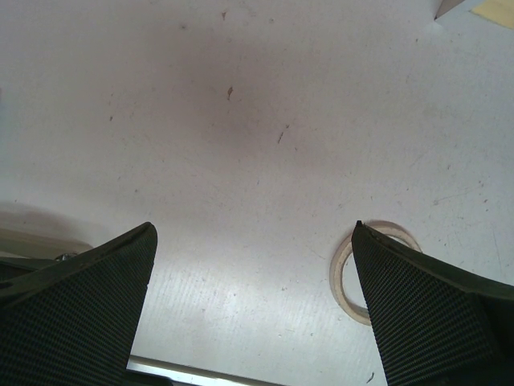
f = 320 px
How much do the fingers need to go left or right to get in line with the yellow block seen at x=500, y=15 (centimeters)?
Right by 23.1cm.
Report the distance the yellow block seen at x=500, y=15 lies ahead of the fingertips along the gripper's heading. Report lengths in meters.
0.233m.
